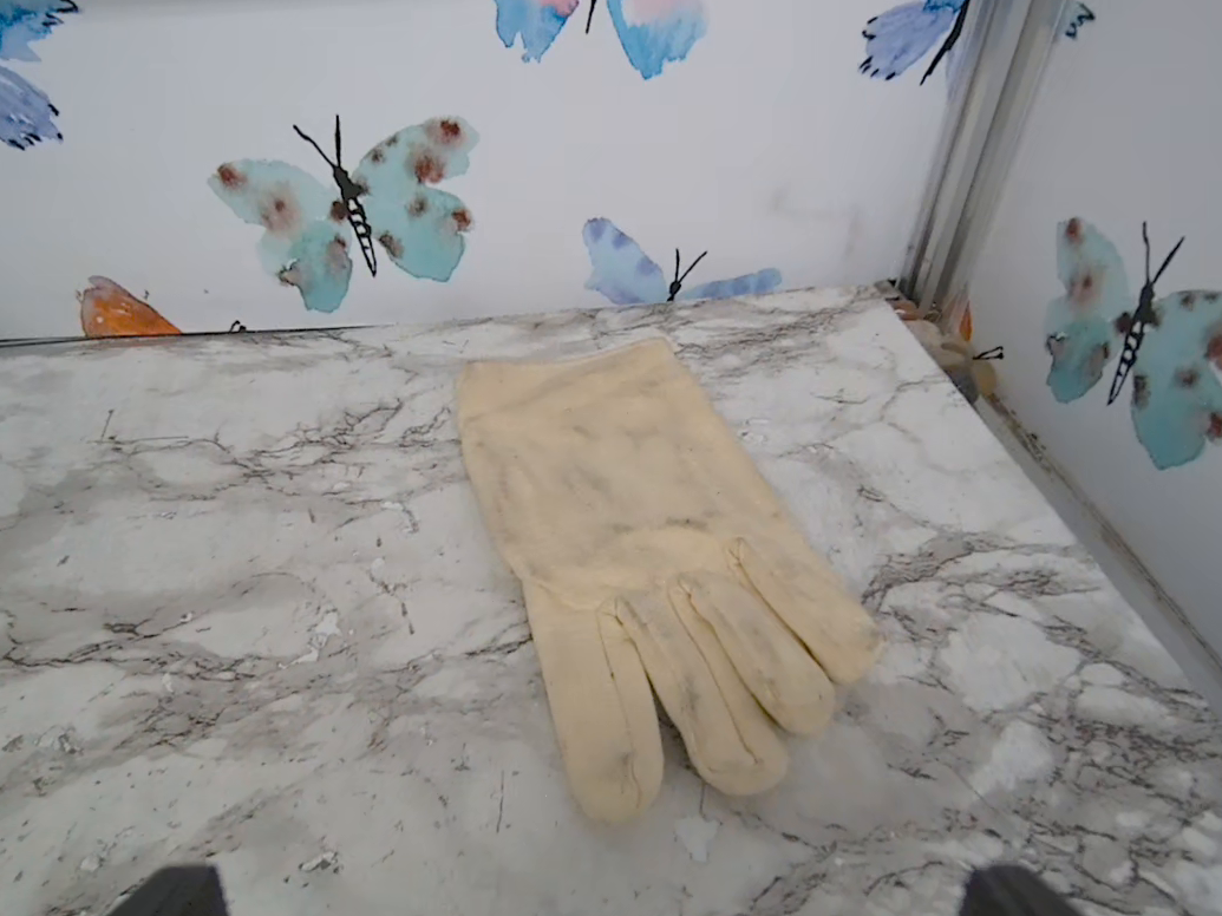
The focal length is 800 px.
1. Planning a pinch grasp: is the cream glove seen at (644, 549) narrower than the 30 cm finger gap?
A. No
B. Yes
B.
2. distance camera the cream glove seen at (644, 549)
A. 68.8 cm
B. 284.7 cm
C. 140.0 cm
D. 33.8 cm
D.
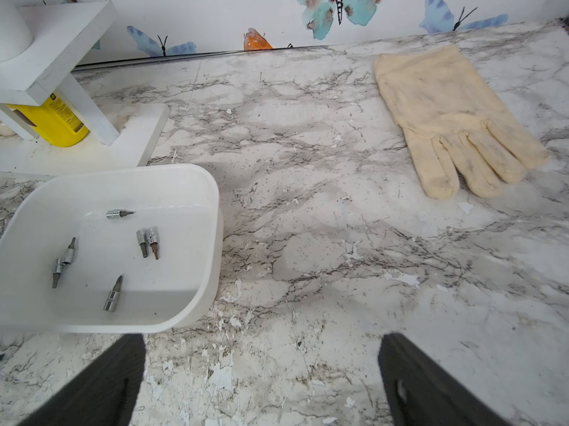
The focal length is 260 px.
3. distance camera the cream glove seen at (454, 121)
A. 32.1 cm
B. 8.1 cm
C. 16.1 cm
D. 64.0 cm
A.
